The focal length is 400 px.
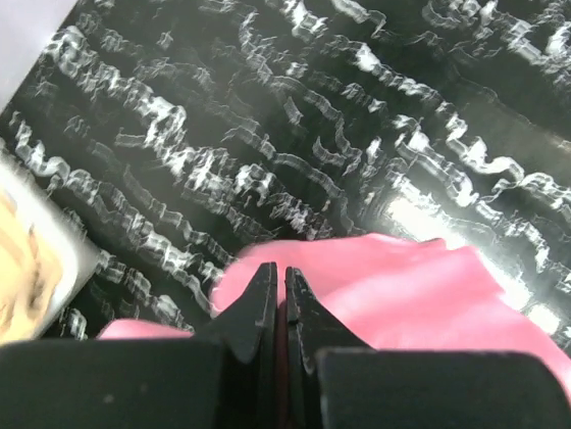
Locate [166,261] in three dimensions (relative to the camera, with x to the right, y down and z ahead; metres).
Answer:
(-0.144, 0.058, 0.482)

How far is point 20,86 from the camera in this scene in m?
0.521

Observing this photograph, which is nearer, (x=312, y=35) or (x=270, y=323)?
(x=270, y=323)

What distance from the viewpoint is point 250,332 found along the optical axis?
0.266 feet

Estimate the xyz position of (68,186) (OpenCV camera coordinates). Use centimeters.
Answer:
(-27.6, -3.6, 50.6)

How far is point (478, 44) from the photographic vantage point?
1.393ft

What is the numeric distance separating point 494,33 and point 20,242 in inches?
23.04

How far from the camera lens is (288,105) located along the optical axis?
1.507 ft

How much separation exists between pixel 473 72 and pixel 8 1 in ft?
1.705

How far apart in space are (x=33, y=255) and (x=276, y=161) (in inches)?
11.75

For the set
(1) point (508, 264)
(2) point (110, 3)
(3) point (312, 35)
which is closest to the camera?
(1) point (508, 264)

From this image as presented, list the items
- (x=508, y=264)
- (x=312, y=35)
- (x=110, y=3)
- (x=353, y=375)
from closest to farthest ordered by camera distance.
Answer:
(x=353, y=375), (x=508, y=264), (x=312, y=35), (x=110, y=3)

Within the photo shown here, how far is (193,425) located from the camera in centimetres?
3.0

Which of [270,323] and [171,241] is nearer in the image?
[270,323]

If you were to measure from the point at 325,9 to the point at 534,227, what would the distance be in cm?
33.1

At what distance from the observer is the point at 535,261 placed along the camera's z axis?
412mm

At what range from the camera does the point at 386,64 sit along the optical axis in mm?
441

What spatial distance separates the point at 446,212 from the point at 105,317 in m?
0.426

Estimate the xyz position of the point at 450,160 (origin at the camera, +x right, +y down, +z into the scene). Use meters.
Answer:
(0.178, -0.058, 0.428)

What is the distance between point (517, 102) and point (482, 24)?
0.304 feet

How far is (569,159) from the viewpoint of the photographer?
408 mm

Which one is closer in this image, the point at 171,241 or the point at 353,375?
the point at 353,375

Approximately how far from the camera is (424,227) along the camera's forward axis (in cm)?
43.2
